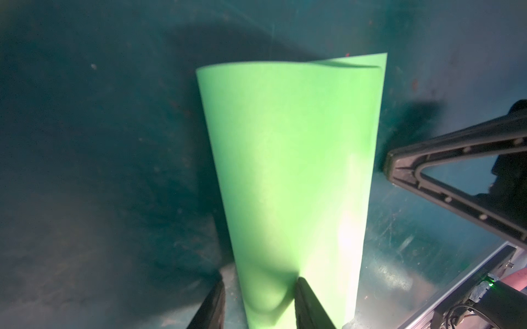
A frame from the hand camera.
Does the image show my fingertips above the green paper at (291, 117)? no
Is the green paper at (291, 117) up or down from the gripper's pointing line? up
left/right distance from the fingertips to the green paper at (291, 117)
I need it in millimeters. right: 12 mm
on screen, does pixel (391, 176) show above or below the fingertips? above
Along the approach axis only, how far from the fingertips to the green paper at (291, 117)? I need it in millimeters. approximately 8 mm
